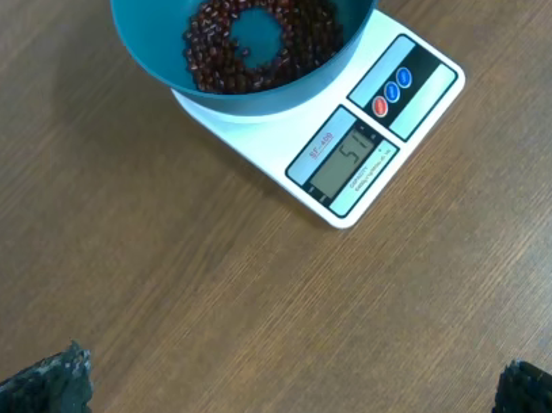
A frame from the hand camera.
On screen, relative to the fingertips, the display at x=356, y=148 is higher.
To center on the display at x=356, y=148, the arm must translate right.
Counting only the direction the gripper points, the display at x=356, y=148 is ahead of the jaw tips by 243 mm.
